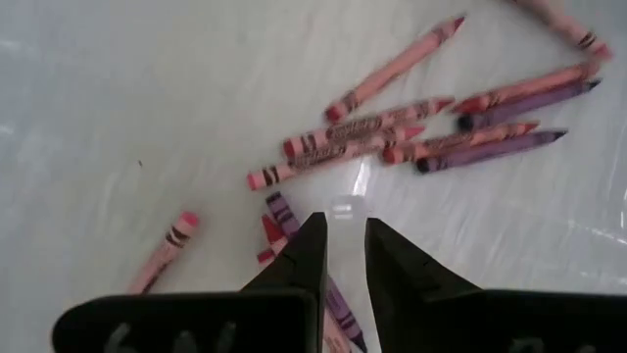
Q: the spot at (453, 31) further than 8 cm from cam
Write 1 for yes and 0 for no.
A: 1
Q: In this image, is the spot at (545, 75) over 8 cm away from the camera? Write 1 for yes and 0 for no.
A: 1
Q: Need depth of the spot at (40, 301) from the camera. Reply in plain English.
A: The estimated depth of the spot at (40, 301) from the camera is 13.3 cm.
Q: What's the as-the-crow-flies distance from the spot at (501, 271) to the spot at (490, 136)? Reply in plain English.
A: A straight line from the spot at (501, 271) to the spot at (490, 136) would be 7.4 cm long.
Q: What's the z-distance of the spot at (490, 136) from the camera? Reply in plain English.
A: Along the camera's viewing axis, the spot at (490, 136) is 16.7 cm out.
Q: Is the spot at (409, 40) less than 20 cm from the camera? Write 1 for yes and 0 for no.
A: 1
